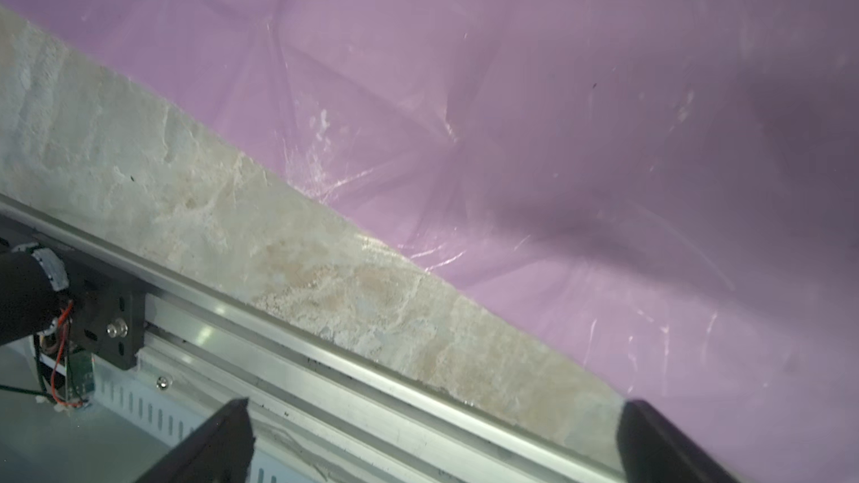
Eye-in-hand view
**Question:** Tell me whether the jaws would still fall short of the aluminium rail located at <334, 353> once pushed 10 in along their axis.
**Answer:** no

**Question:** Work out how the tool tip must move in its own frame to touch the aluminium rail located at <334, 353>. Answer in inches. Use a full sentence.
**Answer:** The gripper should go 2.4 in left, 3.7 in down and 4.3 in forward.

